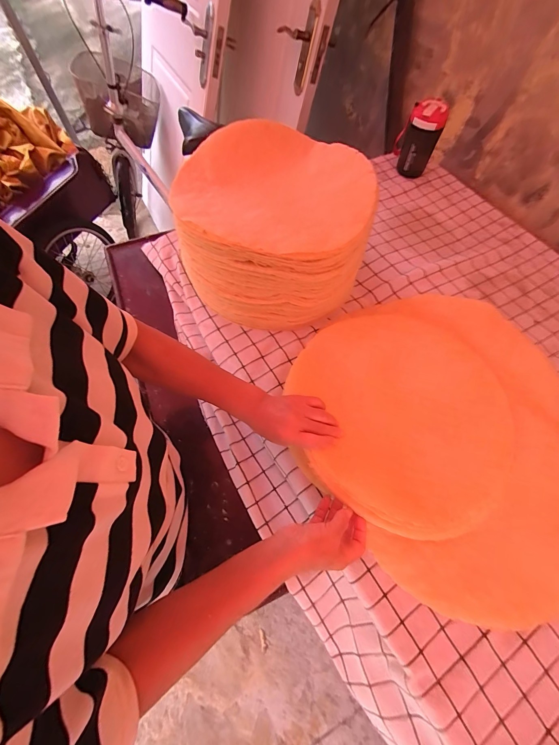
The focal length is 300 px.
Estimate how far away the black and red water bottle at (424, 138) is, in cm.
76.8
